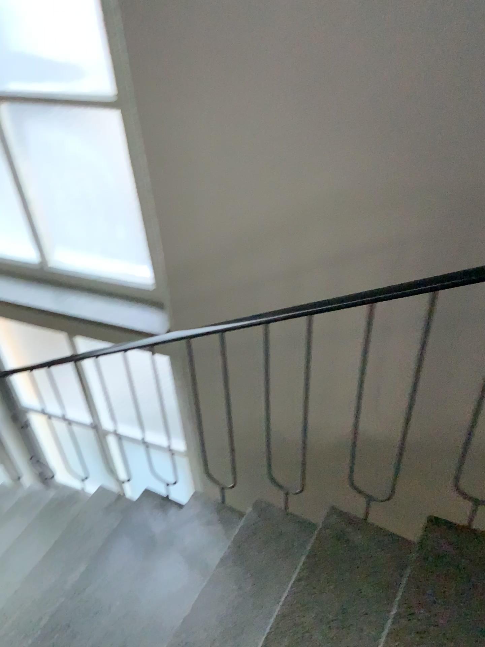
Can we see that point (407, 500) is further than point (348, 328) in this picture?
Yes

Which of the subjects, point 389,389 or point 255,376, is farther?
point 255,376

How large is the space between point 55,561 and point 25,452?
1478 mm

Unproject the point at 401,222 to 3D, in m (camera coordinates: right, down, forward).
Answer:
(0.48, -0.28, 1.61)

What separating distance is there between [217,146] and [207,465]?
162 centimetres

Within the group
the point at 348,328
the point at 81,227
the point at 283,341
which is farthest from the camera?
the point at 81,227

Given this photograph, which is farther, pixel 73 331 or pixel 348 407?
pixel 73 331

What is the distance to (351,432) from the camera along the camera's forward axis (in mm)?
2260

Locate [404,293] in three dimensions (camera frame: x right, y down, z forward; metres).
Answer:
(0.38, -0.06, 1.27)

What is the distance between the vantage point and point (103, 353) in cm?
231

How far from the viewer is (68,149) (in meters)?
2.22

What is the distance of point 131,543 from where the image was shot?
7.66 feet

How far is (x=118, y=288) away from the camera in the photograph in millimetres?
2580

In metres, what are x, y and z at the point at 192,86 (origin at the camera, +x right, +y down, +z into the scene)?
(-0.15, -0.68, 1.60)

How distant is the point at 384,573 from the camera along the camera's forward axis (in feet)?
5.37

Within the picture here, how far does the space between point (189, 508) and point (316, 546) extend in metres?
0.76

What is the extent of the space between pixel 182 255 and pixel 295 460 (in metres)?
1.12

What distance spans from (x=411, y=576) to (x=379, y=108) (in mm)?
1268

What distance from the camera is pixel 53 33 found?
76.3 inches

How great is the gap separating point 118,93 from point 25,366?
1987 mm

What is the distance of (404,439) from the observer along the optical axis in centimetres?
216

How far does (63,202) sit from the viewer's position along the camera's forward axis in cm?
242

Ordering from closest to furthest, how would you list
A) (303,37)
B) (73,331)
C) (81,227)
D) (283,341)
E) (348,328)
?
(303,37) < (348,328) < (283,341) < (81,227) < (73,331)
